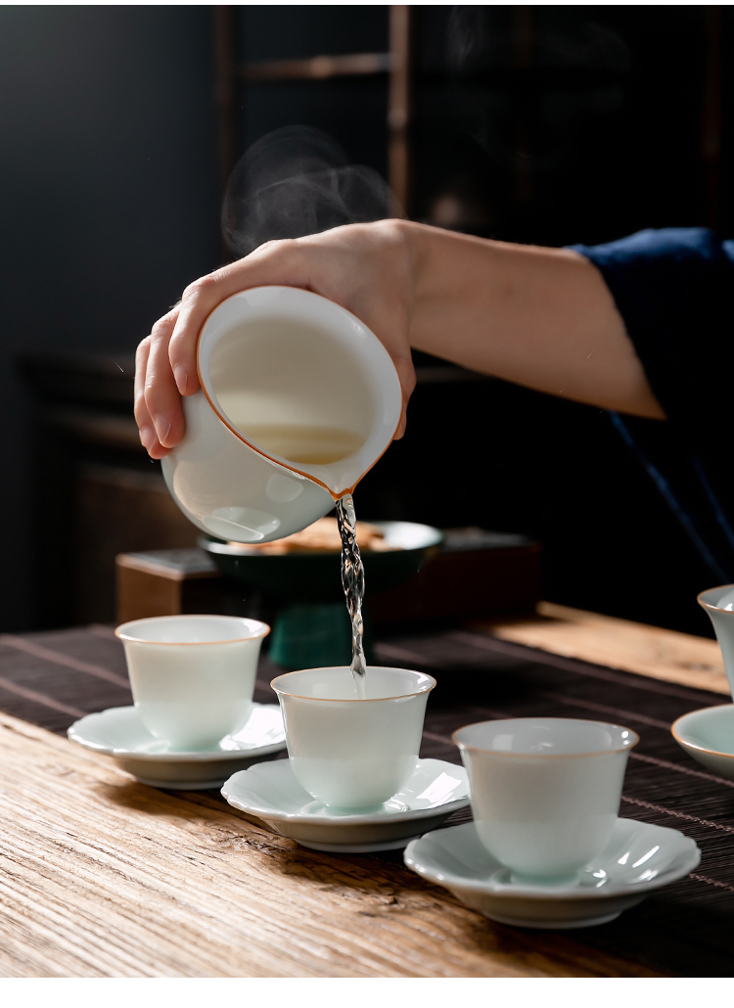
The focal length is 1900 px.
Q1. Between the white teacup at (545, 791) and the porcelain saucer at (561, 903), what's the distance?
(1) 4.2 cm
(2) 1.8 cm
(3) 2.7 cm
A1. 1

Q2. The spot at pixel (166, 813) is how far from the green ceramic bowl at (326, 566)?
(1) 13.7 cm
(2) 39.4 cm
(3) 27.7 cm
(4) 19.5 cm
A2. 3

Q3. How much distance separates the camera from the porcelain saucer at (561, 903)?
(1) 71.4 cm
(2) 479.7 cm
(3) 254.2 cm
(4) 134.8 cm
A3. 1

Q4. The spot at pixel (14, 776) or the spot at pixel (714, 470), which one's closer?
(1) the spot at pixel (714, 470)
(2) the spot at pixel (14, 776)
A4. 2

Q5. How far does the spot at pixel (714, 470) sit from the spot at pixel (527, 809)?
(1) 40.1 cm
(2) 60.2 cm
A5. 2

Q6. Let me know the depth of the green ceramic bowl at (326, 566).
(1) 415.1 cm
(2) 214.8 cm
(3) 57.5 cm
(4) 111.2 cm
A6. 4

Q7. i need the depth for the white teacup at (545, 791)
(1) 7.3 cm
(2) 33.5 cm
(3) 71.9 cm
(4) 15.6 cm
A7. 3

